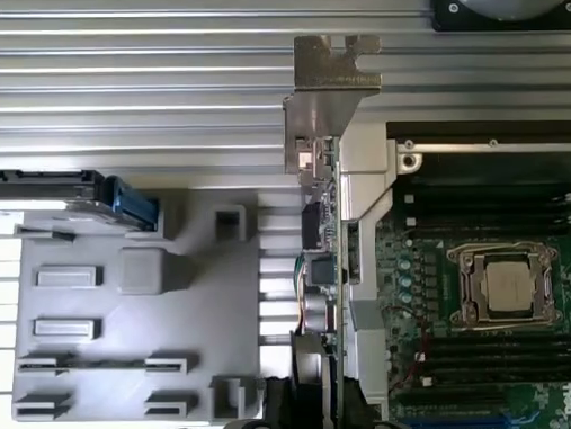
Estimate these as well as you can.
Input: I need to know: is the spot at x=48, y=350 over 20 cm from the camera?
Output: Yes
Input: Is the spot at x=418, y=69 at less than 100 cm from the camera?
Output: Yes
Input: How distant is the spot at x=522, y=98 from the spot at x=496, y=117?
Output: Approx. 3 cm
Input: Please report the distance between the lens and the spot at x=522, y=98.
Output: Approx. 45 cm
Input: Estimate how far from the lens the spot at x=496, y=117 is.
Output: Approx. 44 cm
